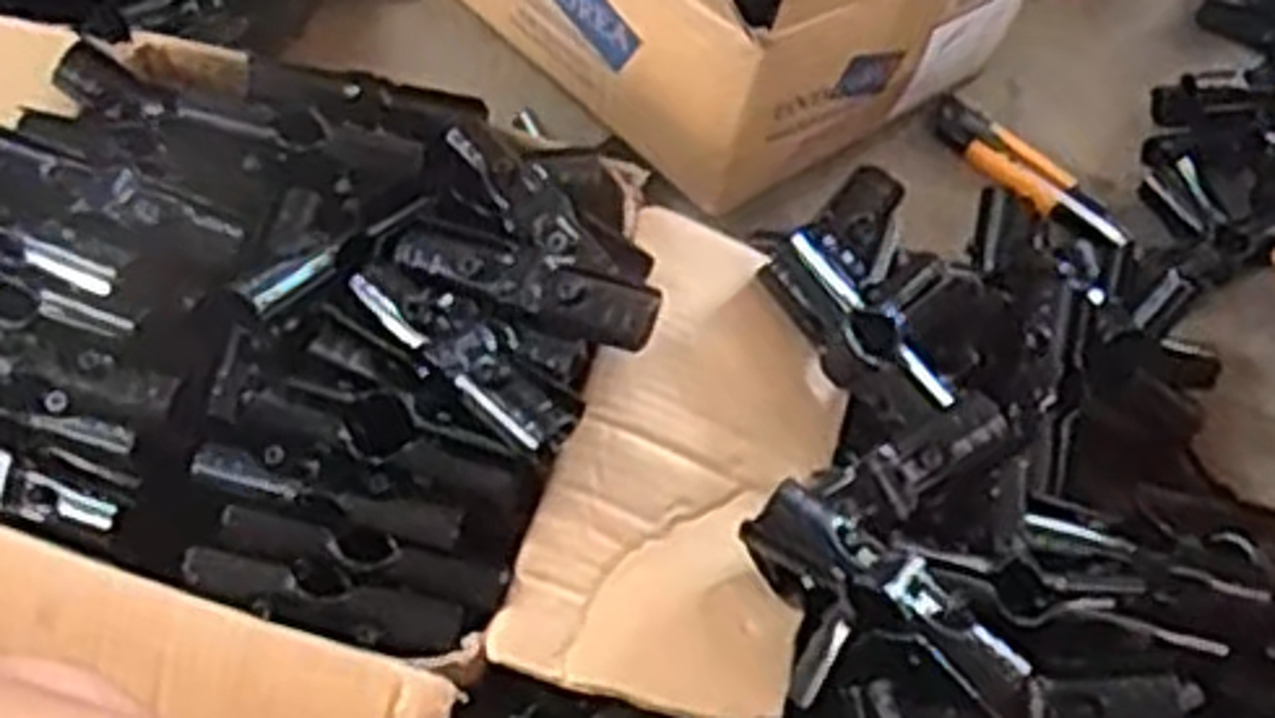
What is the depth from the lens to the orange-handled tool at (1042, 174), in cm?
99.1
